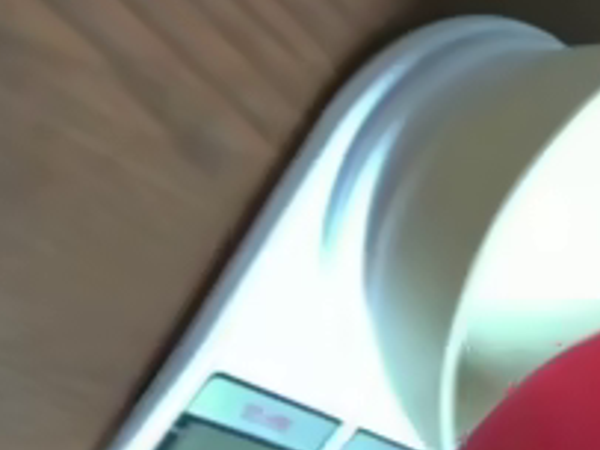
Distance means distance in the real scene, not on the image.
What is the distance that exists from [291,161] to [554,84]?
0.327 ft

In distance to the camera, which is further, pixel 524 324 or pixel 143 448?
pixel 524 324

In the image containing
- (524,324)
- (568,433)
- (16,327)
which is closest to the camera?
(568,433)

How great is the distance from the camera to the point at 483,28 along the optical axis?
1.062 ft

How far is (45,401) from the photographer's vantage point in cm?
30.8

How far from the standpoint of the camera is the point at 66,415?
0.314 meters

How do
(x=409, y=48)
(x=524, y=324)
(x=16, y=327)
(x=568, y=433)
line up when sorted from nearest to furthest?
(x=568, y=433)
(x=16, y=327)
(x=409, y=48)
(x=524, y=324)

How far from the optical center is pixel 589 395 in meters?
0.079

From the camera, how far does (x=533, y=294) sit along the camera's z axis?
36.1 cm

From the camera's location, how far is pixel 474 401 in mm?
344

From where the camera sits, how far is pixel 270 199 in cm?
32.8

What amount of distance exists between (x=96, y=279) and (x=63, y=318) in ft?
0.048

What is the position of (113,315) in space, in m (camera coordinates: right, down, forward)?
(-0.057, 0.028, 0.311)

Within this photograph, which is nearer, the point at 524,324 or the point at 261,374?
the point at 261,374

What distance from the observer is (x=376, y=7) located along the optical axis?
325 mm

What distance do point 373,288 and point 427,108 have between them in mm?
58

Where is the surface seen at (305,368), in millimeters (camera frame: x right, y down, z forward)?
(3, 49, 332)

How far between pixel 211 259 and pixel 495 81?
0.359ft

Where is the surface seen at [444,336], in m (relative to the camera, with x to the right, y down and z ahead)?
(0.038, 0.029, 0.249)

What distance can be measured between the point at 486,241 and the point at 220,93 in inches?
4.15

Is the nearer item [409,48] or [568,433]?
[568,433]

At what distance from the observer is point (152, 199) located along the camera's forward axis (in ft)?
0.997

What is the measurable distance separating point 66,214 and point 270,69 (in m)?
0.077
